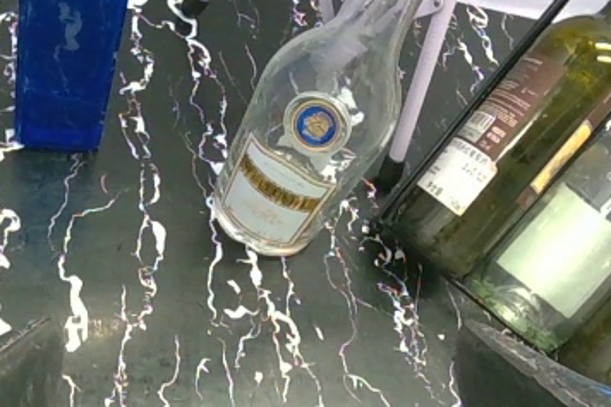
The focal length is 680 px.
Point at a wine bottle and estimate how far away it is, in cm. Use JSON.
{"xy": [572, 78], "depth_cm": 46.1}
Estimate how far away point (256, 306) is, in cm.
47.5
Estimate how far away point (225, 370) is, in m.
0.444
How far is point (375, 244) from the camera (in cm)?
53.9
